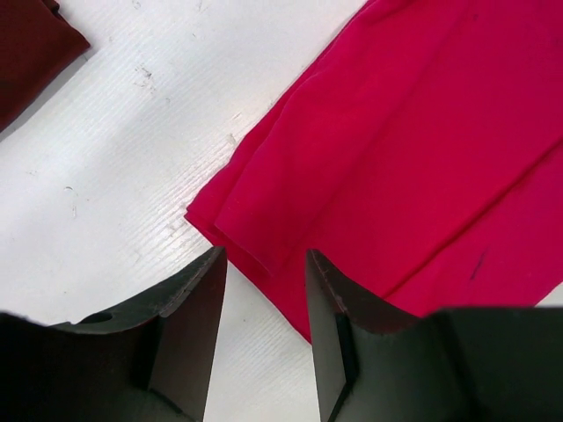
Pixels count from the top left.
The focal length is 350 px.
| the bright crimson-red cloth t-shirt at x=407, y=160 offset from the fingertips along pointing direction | 101 mm. |
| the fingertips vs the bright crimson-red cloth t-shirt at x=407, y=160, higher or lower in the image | Lower. |
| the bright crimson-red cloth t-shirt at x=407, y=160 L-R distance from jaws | Right by 96 mm. |
